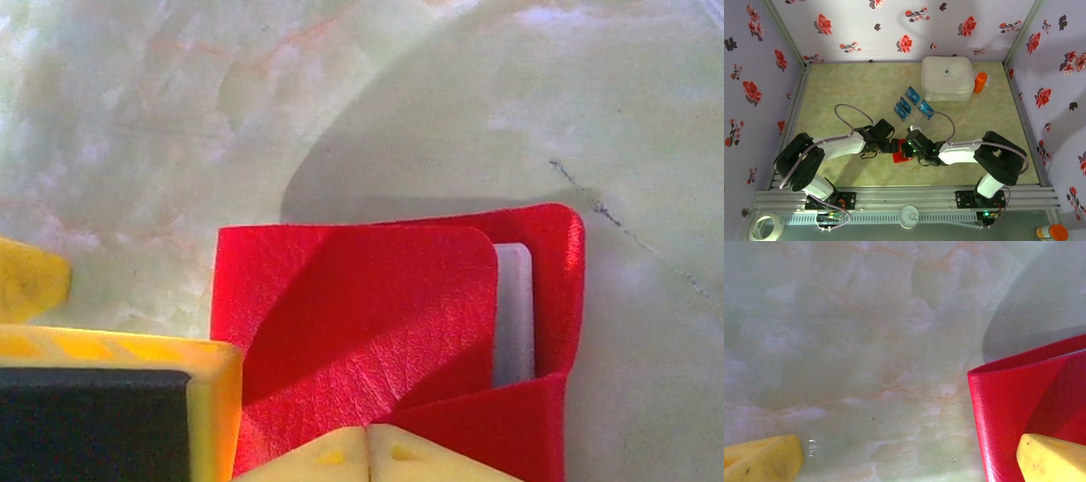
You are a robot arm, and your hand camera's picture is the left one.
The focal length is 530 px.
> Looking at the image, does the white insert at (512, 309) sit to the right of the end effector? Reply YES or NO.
YES
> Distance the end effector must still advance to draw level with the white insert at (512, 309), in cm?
Approximately 0.6 cm
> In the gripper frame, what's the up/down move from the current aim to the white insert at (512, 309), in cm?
2.7 cm up
